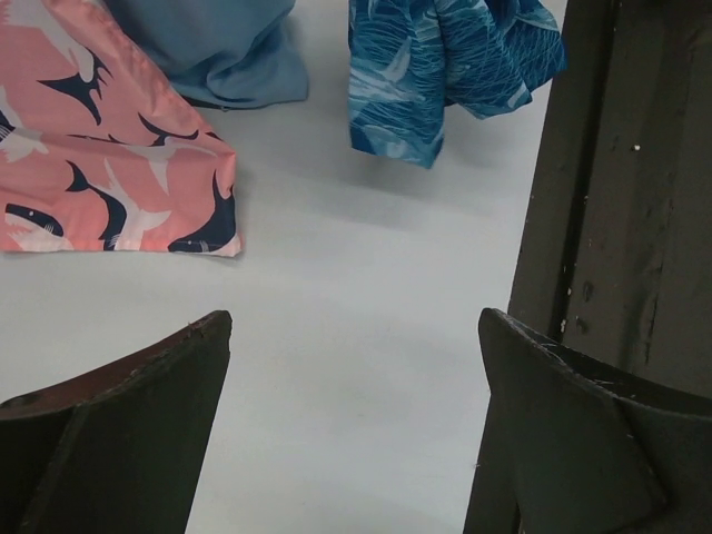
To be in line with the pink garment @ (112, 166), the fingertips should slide 23.7 cm to the left.
